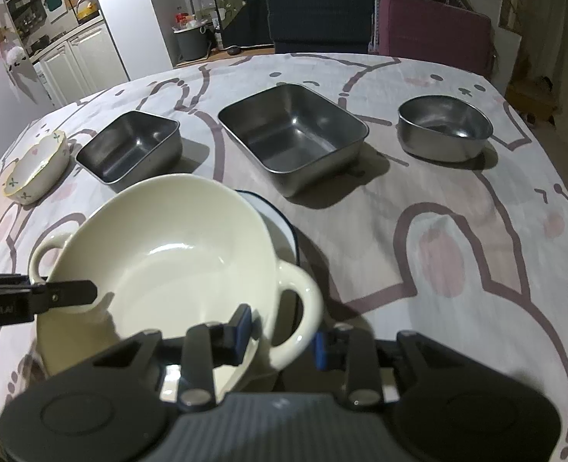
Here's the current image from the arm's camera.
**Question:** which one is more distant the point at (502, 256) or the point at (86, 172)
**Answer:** The point at (86, 172)

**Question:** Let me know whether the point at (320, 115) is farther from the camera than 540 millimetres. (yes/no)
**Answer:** No

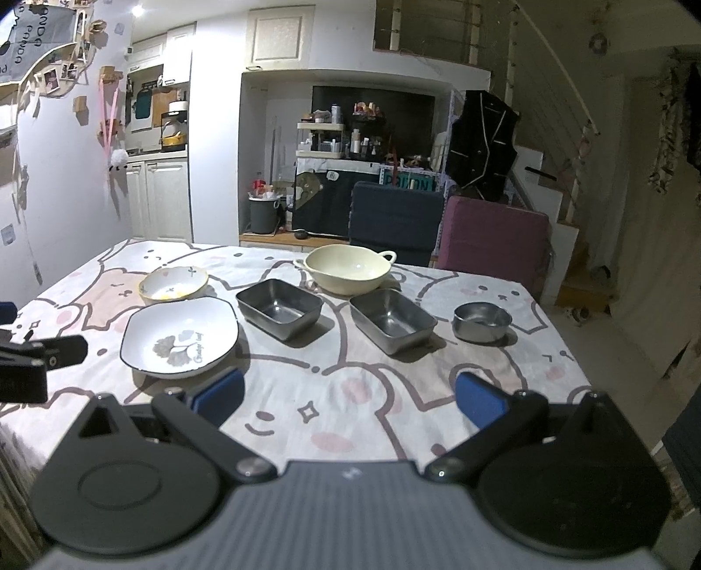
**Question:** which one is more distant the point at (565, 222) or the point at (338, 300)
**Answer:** The point at (565, 222)

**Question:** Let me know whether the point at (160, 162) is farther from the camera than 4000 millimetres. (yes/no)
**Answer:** No

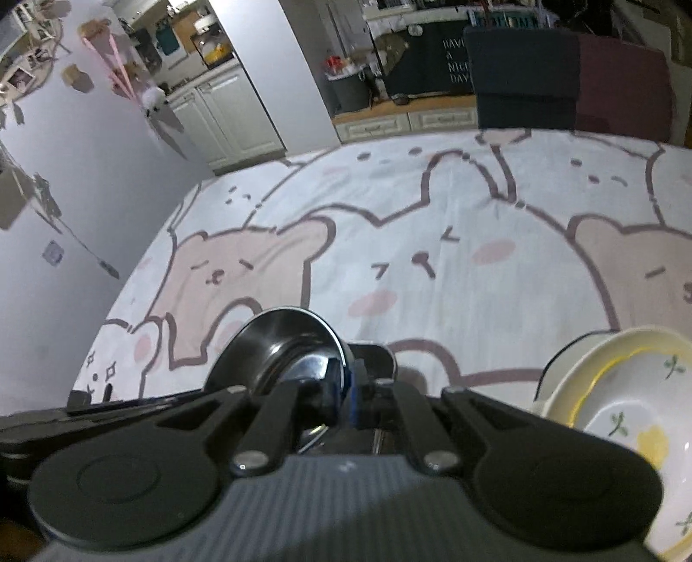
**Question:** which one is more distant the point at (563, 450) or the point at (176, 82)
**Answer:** The point at (176, 82)

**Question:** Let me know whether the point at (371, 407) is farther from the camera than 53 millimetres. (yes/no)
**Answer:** Yes

